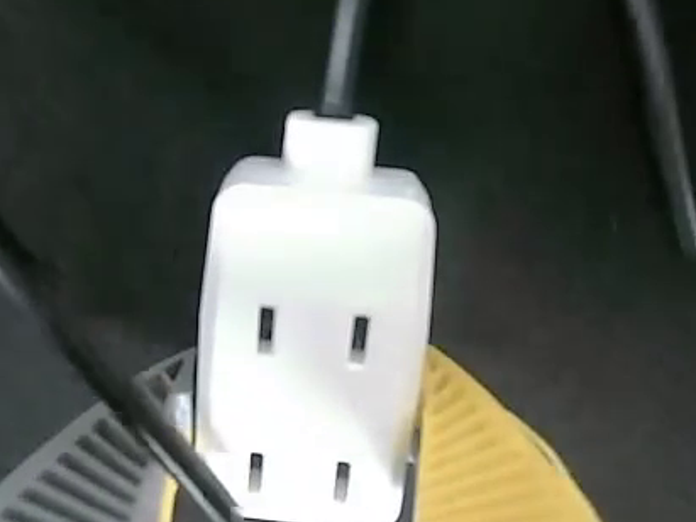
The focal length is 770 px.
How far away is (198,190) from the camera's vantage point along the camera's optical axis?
0.386 feet

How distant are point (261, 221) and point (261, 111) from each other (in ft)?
0.061

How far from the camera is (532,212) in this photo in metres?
0.128

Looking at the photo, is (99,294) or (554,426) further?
(554,426)

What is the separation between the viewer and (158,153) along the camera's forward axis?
114 mm

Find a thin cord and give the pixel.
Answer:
(63, 331)

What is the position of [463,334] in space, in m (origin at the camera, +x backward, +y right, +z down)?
(-0.137, 0.020, 0.013)

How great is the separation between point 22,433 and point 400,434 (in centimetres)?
6.5

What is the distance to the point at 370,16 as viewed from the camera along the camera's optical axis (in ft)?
0.361

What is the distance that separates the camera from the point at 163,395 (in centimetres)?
11.1

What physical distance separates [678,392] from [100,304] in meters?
0.106

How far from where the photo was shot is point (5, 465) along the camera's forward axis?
13.1cm

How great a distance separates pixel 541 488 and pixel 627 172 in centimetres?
5.6

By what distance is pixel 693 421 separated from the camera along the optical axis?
15.4 centimetres

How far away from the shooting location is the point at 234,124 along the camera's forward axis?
0.114 m

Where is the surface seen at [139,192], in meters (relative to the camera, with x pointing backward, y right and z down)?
(-0.116, -0.032, -0.011)

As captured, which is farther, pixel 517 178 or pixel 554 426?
pixel 554 426

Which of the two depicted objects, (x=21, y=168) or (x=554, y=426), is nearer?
(x=21, y=168)

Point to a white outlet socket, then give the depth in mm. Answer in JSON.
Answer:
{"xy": [319, 314], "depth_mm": 107}
